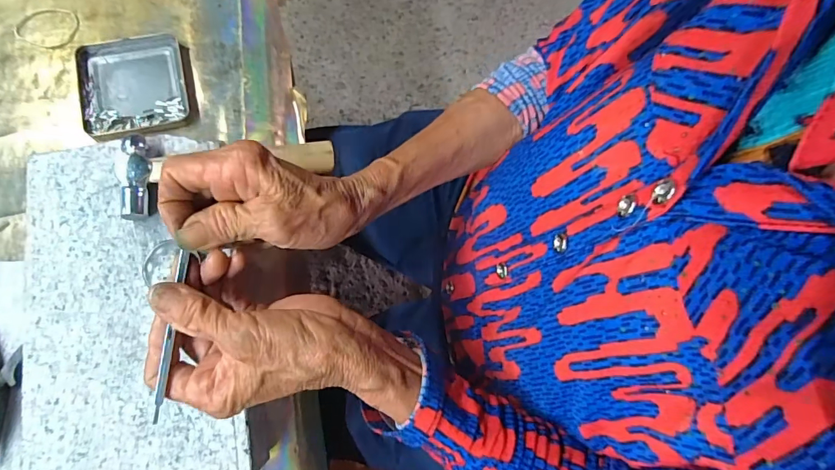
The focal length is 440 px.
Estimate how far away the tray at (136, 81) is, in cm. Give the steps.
Endpoints: (79, 96), (193, 76)
True size ~ 11.2 cm
Size in the image = sqrt((193 - 79)**2 + (96 - 76)**2) = 116 px
Depth = focal length * true size / size in the image = 440 * 11.2 / 116 = 42.5 cm
